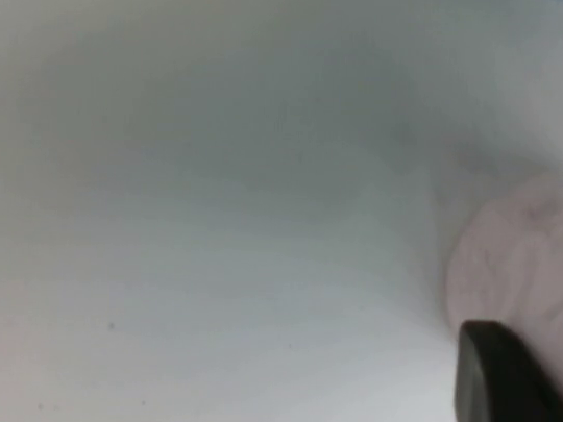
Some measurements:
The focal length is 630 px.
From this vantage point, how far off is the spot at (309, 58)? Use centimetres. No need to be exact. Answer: Roughly 14 centimetres.
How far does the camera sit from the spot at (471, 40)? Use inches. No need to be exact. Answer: Close to 6 inches.
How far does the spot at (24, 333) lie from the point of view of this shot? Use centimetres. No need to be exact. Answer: 14 centimetres.
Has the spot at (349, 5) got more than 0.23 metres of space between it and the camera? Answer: No
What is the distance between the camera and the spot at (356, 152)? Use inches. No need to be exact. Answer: It's about 6 inches away.
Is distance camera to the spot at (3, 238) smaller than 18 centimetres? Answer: Yes
